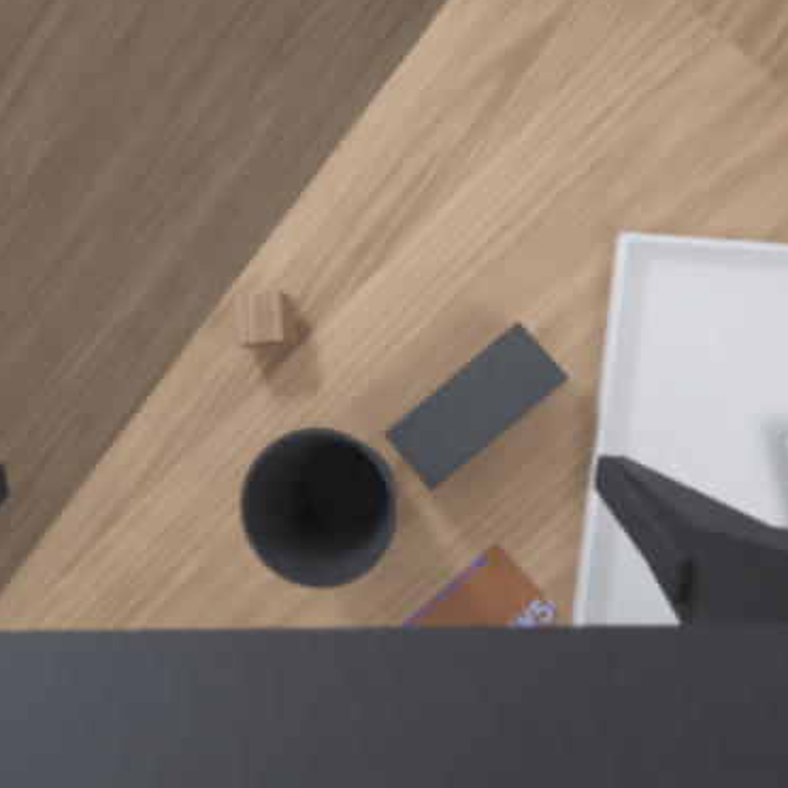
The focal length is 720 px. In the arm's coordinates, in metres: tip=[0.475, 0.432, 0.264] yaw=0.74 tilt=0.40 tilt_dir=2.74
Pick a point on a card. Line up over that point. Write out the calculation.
Card: at (488, 597)
Going straight down, the gripper lands at: (424, 419)
Offset right in the picture ~ 0.032 m
Offset up in the picture ~ -0.105 m
Picture right, in the arm's axes = (cos(yaw), sin(yaw)) = (cos(0.74), sin(0.74)) = (0.738, 0.674)
Picture up, in the arm's axes = (-sin(yaw), cos(yaw)) = (-0.674, 0.738)
Move = offset right * picture right + offset up * picture up = 0.032 * (0.738, 0.674) + (-0.105) * (-0.674, 0.738) = (0.094, -0.056) m
Target = tip + move = (0.475, 0.432) + (0.094, -0.056) = (0.569, 0.376) m
Distance to move = sqrt(0.094**2 + (-0.056)**2) = 0.109 m
Lined up to begin with (within 0.02 m)? 0.109 >= 0.02, so no
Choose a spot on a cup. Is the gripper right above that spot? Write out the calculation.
Cup: at (318, 507)
Going straight down, the gripper lands at: (424, 419)
Offset right in the picture ~ -0.068 m
Offset up in the picture ~ -0.054 m
Picture right, in the arm's axes = (cos(yaw), sin(yaw)) = (cos(0.74), sin(0.74)) = (0.738, 0.674)
Picture up, in the arm's axes = (-sin(yaw), cos(yaw)) = (-0.674, 0.738)
Move = offset right * picture right + offset up * picture up = -0.068 * (0.738, 0.674) + (-0.054) * (-0.674, 0.738) = (-0.014, -0.086) m
Target = tip + move = (0.475, 0.432) + (-0.014, -0.086) = (0.461, 0.346) m
Distance to move = sqrt((-0.014)**2 + (-0.086)**2) = 0.087 m
Lined up (within 0.02 m)? 0.087 >= 0.02, so no
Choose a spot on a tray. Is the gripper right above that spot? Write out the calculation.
Tray: at (729, 390)
Going straight down, the gripper lands at: (424, 419)
Offset right in the picture ~ 0.166 m
Offset up in the picture ~ 0.014 m
Picture right, in the arm's axes = (cos(yaw), sin(yaw)) = (cos(0.74), sin(0.74)) = (0.738, 0.674)
Picture up, in the arm's axes = (-sin(yaw), cos(yaw)) = (-0.674, 0.738)
Move = offset right * picture right + offset up * picture up = 0.166 * (0.738, 0.674) + 0.014 * (-0.674, 0.738) = (0.113, 0.122) m
Target = tip + move = (0.475, 0.432) + (0.113, 0.122) = (0.588, 0.554) m
Distance to move = sqrt(0.113**2 + 0.122**2) = 0.166 m
Lined up (within 0.02 m)? 0.166 >= 0.02, so no
